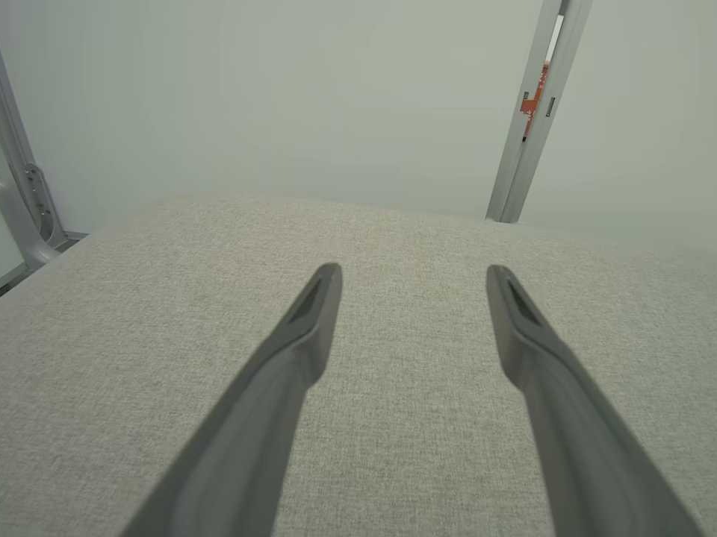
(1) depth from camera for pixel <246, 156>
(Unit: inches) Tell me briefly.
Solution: Depth: 30.1in.
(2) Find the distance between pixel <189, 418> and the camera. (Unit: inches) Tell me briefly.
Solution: 8.4in, roughly.
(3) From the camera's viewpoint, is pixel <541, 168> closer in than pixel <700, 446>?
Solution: Nope.
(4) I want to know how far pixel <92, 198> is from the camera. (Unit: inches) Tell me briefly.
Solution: 34.0in.
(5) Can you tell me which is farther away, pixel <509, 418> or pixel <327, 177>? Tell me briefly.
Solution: Looks like pixel <327, 177>.
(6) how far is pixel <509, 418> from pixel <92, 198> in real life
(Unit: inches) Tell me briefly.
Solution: The distance is about 38.3in.
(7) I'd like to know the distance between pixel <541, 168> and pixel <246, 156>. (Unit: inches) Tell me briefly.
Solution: It comes to 23.7in.
